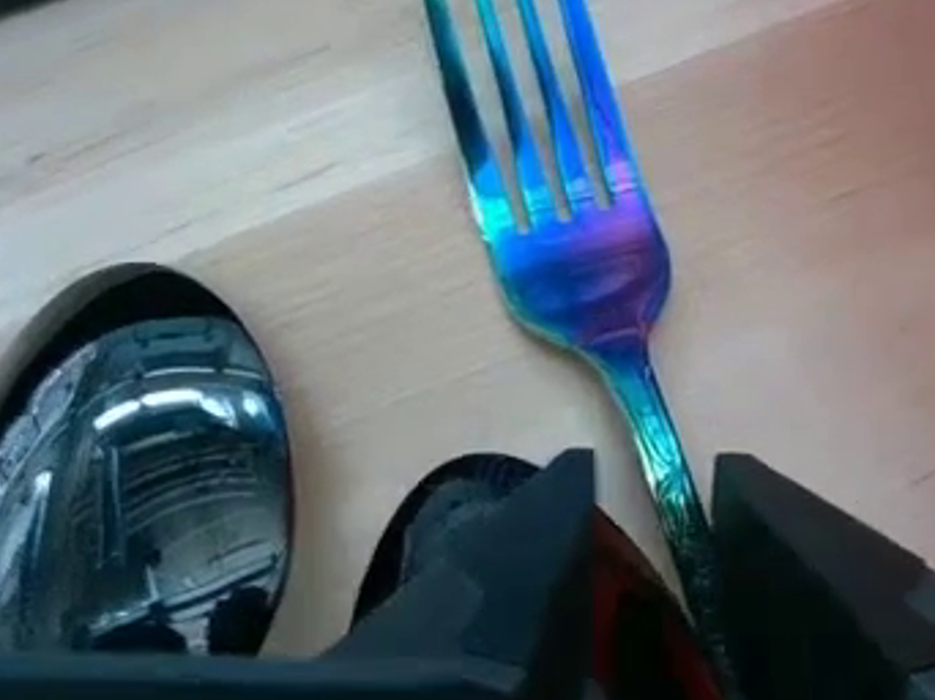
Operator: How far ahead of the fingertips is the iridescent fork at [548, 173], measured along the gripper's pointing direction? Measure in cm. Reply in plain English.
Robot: Along the gripper's pointing direction, the iridescent fork at [548, 173] lies ahead of the fingertips by 2.6 centimeters.
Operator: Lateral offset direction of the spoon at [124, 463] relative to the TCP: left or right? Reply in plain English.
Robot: Relative to the end effector, the spoon at [124, 463] falls on the left.
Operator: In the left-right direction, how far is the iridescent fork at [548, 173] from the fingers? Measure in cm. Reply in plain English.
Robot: Lining my fingers up with the iridescent fork at [548, 173] takes a sideways move of 1.2 centimeters to the left.
